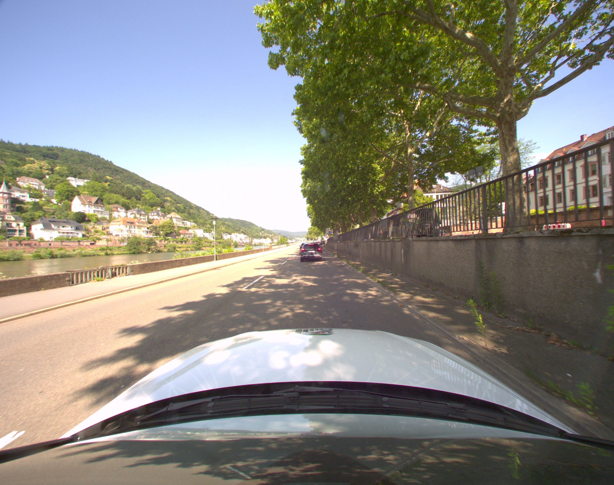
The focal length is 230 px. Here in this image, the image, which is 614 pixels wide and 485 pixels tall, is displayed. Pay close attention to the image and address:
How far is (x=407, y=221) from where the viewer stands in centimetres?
848

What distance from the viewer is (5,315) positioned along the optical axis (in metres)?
5.61

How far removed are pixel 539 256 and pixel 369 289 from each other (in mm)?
4362

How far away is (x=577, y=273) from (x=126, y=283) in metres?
13.4

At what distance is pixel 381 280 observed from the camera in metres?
7.57

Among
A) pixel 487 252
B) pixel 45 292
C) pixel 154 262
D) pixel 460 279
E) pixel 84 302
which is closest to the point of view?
pixel 487 252

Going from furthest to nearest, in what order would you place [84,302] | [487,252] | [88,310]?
[84,302] → [88,310] → [487,252]

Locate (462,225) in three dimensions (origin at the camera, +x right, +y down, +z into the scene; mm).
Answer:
(3591, -396, 5269)

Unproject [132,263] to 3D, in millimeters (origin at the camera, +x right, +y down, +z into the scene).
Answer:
(-10828, 1287, 14516)

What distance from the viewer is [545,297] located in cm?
321

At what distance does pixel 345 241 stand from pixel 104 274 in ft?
64.3

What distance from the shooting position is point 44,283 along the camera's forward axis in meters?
8.64

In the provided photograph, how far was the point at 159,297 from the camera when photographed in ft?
23.7

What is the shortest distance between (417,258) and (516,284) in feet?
12.0

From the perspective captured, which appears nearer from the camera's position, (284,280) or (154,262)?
(284,280)

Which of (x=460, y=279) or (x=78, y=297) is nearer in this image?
(x=460, y=279)

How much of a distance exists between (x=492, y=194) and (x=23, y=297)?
13.1 meters

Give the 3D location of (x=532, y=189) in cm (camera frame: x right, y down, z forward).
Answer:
(355, -82, 356)

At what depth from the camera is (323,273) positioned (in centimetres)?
1154

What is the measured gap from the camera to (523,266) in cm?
357

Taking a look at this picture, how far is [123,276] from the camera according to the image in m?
12.1

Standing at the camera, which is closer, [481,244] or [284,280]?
[481,244]

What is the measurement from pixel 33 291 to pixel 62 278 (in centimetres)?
100
